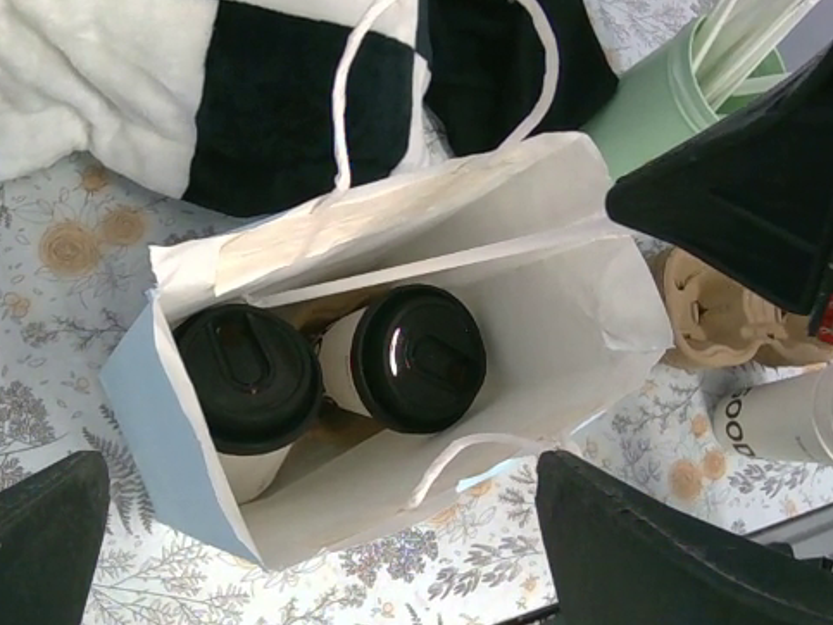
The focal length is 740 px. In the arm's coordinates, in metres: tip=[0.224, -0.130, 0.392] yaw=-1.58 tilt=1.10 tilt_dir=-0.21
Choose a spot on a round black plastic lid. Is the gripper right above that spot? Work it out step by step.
Round black plastic lid: pixel (416, 339)
Spot straight below the gripper: (197, 477)
Offset right in the image ≈ 0.145 m
Offset up in the image ≈ 0.085 m
Image right, in the arm's axes = (cos(yaw), sin(yaw)) = (cos(-1.58), sin(-1.58)) = (-0.009, -1.000)
Image up, in the arm's axes = (-sin(yaw), cos(yaw)) = (1.000, -0.009)
Move = offset right · image right + offset up · image up = 0.145 · (-0.009, -1.000) + 0.085 · (1.000, -0.009) = (0.084, -0.146) m
Target = tip + move = (0.224, -0.130) + (0.084, -0.146) = (0.308, -0.276) m
Length of the move = √(0.084² + (-0.146)²) = 0.168 m
Lined up (within 0.02 m)? 0.168 ≥ 0.02, so no
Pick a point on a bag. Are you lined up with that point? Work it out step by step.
Bag: pixel (487, 227)
Spot straight below the gripper: (197, 477)
Offset right in the image ≈ 0.169 m
Offset up in the image ≈ 0.142 m
Image right, in the arm's axes = (cos(yaw), sin(yaw)) = (cos(-1.58), sin(-1.58)) = (-0.009, -1.000)
Image up, in the arm's axes = (-sin(yaw), cos(yaw)) = (1.000, -0.009)
Move = offset right · image right + offset up · image up = 0.169 · (-0.009, -1.000) + 0.142 · (1.000, -0.009) = (0.140, -0.170) m
Target = tip + move = (0.224, -0.130) + (0.140, -0.170) = (0.364, -0.300) m
Length of the move = √(0.140² + (-0.170)²) = 0.220 m
Lined up (within 0.02 m)? 0.220 ≥ 0.02, so no
